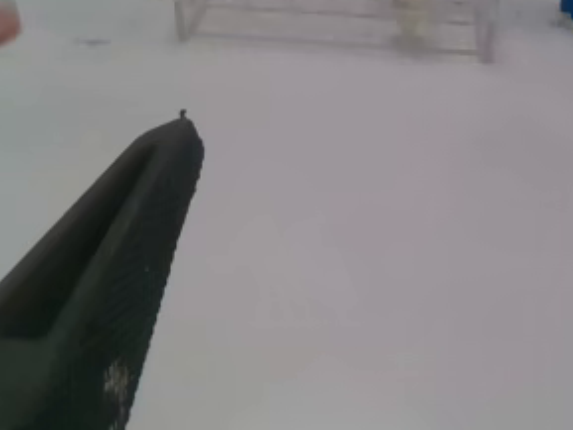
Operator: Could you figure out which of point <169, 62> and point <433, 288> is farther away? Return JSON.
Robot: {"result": "point <169, 62>"}
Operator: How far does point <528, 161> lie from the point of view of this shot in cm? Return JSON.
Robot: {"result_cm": 37.7}
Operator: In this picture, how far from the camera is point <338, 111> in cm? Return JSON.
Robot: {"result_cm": 42.2}
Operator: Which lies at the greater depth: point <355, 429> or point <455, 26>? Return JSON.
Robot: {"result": "point <455, 26>"}
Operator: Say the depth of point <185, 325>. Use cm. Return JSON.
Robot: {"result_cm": 30.8}
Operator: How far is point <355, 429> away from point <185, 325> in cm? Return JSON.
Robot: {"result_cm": 9.2}
